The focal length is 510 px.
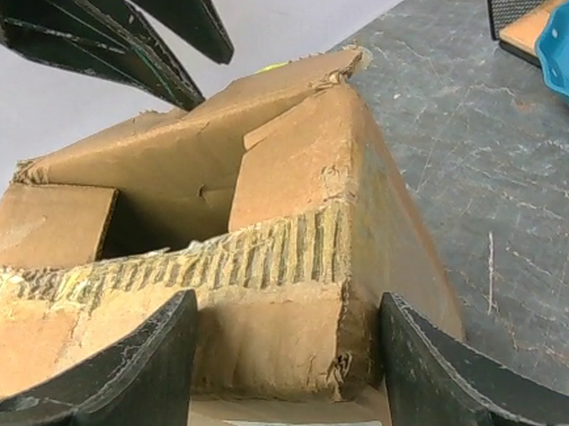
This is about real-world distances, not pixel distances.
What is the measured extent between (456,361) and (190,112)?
0.510 feet

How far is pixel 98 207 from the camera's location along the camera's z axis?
224 mm

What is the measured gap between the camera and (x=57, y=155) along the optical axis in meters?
0.238

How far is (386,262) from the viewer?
0.519 feet

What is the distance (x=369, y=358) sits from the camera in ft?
0.417

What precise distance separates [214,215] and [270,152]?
67 mm

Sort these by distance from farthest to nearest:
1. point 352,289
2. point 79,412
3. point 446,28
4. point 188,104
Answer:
point 446,28 > point 188,104 > point 352,289 > point 79,412

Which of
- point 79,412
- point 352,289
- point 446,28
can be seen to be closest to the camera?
point 79,412

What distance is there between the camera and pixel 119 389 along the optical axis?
8.1 centimetres

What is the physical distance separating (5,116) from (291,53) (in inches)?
14.18

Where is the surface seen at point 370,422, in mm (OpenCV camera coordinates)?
(24, 58, 139)

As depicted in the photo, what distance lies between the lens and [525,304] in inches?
12.93

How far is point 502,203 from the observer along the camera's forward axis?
1.265ft

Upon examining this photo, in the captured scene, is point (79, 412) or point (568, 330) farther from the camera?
point (568, 330)

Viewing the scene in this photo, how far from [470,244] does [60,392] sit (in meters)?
0.341

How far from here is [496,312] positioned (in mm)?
333

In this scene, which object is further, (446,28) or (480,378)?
(446,28)

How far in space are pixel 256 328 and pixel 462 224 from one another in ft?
0.954

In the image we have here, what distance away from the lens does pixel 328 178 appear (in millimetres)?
156

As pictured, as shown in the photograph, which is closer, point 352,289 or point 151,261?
point 352,289

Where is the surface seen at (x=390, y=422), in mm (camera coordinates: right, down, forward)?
(29, 58, 138)

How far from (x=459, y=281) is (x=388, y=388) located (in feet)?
0.811

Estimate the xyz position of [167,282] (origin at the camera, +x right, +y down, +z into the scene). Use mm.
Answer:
(-37, 22, 164)
